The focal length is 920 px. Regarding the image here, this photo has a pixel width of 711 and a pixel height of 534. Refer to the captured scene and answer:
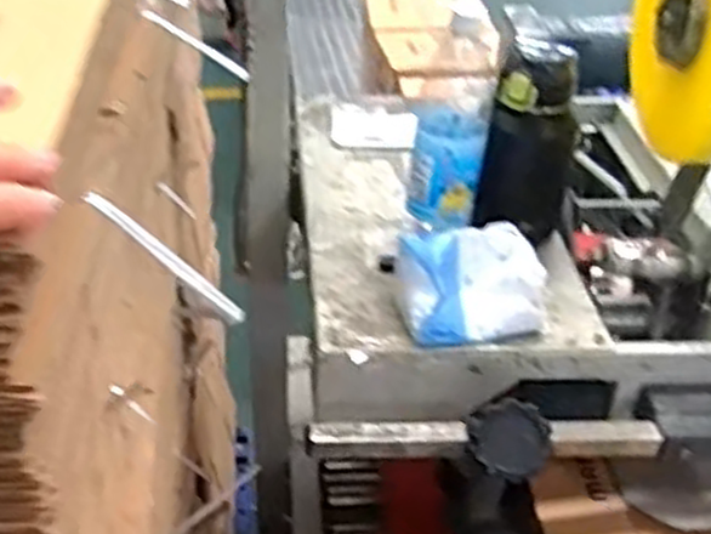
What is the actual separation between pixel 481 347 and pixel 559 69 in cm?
26.9

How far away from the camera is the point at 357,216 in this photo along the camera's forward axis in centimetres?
97.8

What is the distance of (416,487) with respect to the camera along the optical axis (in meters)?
1.293

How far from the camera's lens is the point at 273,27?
974 mm

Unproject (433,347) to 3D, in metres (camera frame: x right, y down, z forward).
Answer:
(0.068, 0.071, 0.811)

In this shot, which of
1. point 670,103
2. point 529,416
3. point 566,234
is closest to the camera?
point 529,416

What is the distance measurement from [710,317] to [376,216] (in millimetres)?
351

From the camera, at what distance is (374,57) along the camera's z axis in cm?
202.4

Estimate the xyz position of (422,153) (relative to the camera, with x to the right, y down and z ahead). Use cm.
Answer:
(6.2, -10.6, 88.7)

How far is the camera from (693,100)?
2.677ft

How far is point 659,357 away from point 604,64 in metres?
0.541

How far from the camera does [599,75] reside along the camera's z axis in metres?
1.274

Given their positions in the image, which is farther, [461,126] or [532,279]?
[461,126]

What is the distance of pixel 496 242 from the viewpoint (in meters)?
0.818

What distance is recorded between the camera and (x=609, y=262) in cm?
96.3

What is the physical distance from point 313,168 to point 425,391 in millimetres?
357

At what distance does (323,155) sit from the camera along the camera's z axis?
3.605 ft

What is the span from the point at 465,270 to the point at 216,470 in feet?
2.487

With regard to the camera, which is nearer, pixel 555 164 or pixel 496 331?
pixel 496 331

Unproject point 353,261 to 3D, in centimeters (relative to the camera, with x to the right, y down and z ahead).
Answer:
(-0.3, -0.5, 91.1)

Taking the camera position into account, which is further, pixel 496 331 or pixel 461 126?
pixel 461 126

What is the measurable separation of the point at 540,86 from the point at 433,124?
0.356ft

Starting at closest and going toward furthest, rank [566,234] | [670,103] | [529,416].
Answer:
[529,416]
[670,103]
[566,234]
